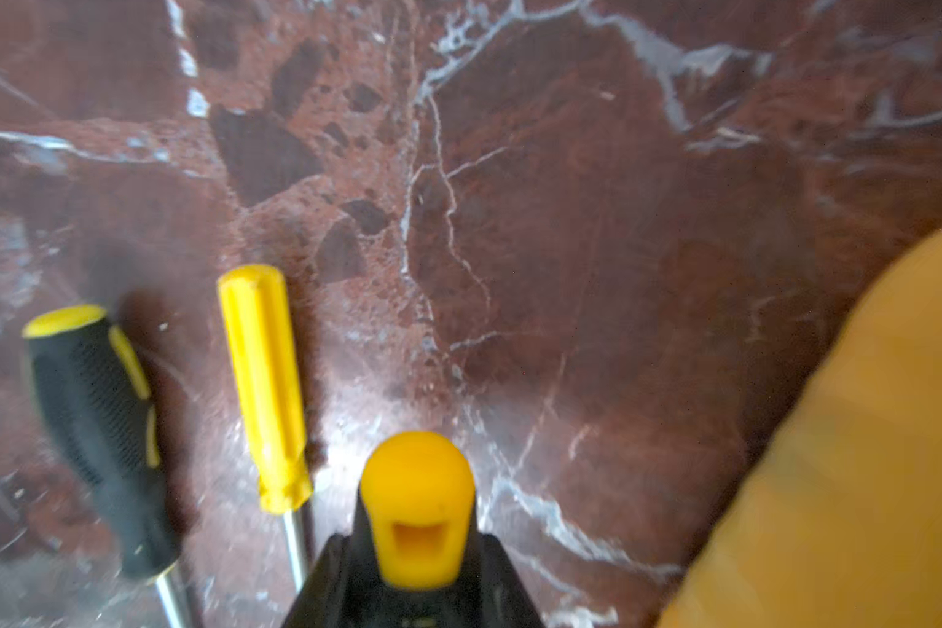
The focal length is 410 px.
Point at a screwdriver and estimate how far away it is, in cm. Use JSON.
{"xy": [252, 289], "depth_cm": 10.2}
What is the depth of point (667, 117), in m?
0.10
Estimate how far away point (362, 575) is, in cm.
7.2
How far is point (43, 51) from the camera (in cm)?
11.3
